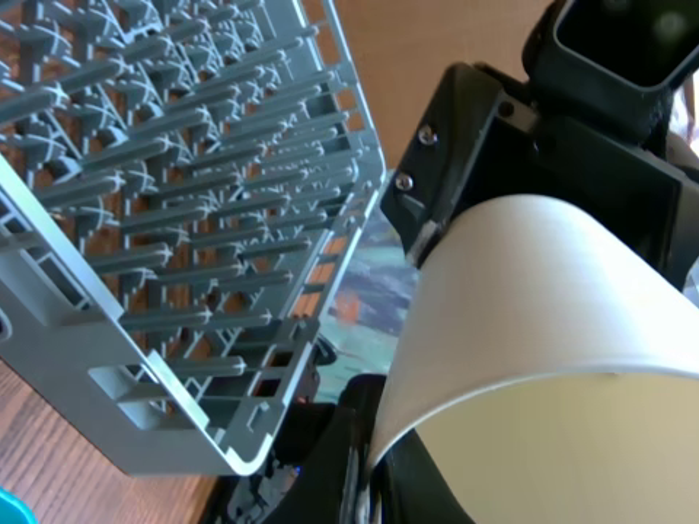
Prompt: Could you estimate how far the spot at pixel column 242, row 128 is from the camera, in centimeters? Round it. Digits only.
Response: 49

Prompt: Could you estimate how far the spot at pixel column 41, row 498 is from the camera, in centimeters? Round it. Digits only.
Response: 31

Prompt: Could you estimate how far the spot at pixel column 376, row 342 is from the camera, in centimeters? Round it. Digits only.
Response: 116

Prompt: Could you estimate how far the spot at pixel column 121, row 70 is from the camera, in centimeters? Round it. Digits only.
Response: 29

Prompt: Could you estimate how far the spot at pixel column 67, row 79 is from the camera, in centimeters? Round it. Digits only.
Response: 30

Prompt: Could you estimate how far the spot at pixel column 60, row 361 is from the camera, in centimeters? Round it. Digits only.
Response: 29

